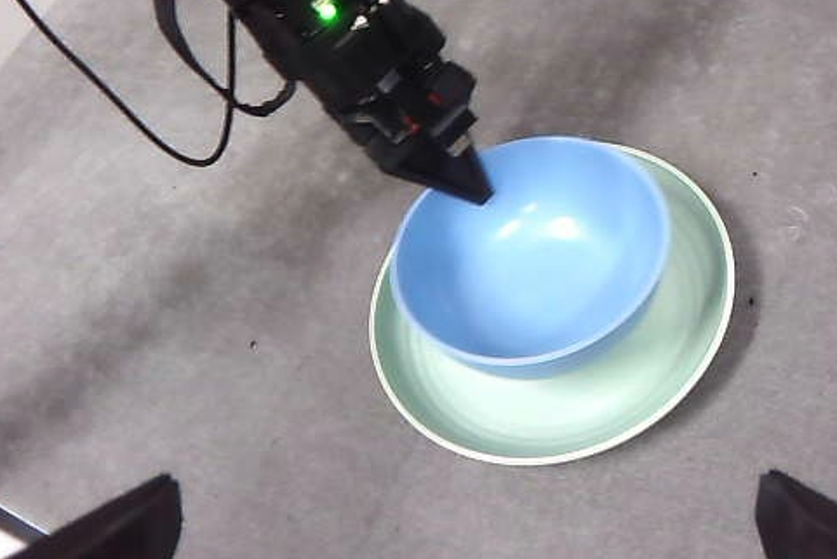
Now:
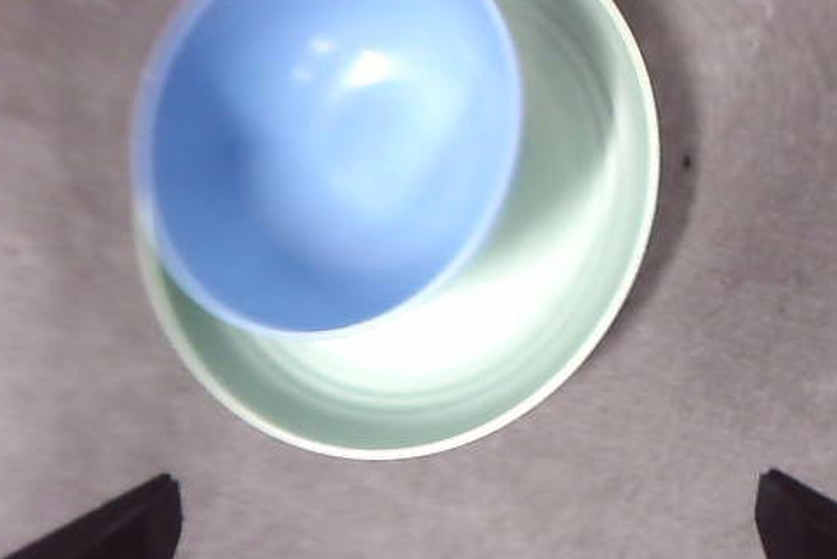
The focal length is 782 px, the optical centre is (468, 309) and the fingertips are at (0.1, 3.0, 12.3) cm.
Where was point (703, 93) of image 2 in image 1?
[762, 261]
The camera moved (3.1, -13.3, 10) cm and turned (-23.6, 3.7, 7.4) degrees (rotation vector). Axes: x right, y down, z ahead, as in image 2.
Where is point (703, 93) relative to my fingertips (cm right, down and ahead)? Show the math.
Same point in image 1: (762, 261)
Lens distortion: small
With the camera's turn undone = (762, 261) rotated by (23.6, -3.7, -7.4) degrees = (707, -126)
Parallax in y = -126 - 93 = -219 px
Pixels from centre = -126 - 309 = -435 px
Depth = (focal length × move down - pixels from centre × move ahead) / parallax = (782 × (-13.3) - (-435) × 10) / (-219) = (-10400.6 - (-4350)) / (-219) = -6050.6 / (-219) = 27.6 cm
Right of the camera = (x - centre x) × depth / focal length = (703 - 468) × 27.6 / 782 = 8.3 cm
Down from the camera = (y - centre y) × depth / focal length = (93 - 309) × 27.6 / 782 = -7.6 cm
From the fingertips = (right, down, depth) - fingertips = (8.3, -7.6, 27.6) - (0.1, 3.0, 12.3) = (8.2, -10.6, 15.3) cm
Between the fingers? no
